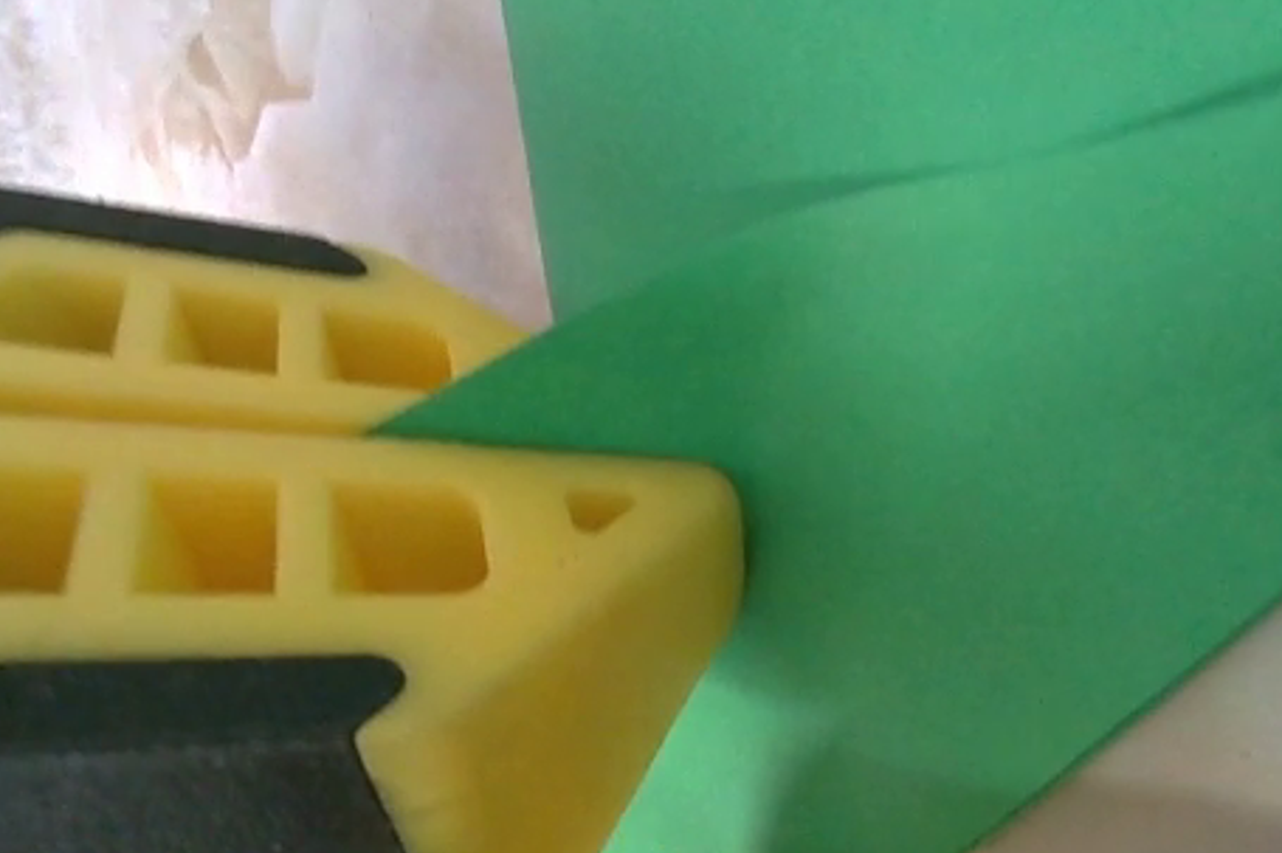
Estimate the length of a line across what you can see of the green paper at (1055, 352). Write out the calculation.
Physical span ~ 3.2 cm
Endpoints: (971, 172), (1200, 662)
Span in pixels = sqrt((1200 - 971)**2 + (662 - 172)**2) = 541 px
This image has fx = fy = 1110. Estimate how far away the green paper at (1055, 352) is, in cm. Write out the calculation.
Distance from the camera = focal length * physical span / span in pixels = 1110 * 3.2 / 541 = 6.6 cm
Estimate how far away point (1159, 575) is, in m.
0.064
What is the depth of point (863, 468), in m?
0.080
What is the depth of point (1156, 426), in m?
0.063
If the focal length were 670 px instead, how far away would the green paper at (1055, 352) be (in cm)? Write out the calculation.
Distance from the camera = focal length * physical span / span in pixels = 670 * 3.2 / 541 = 4.0 cm
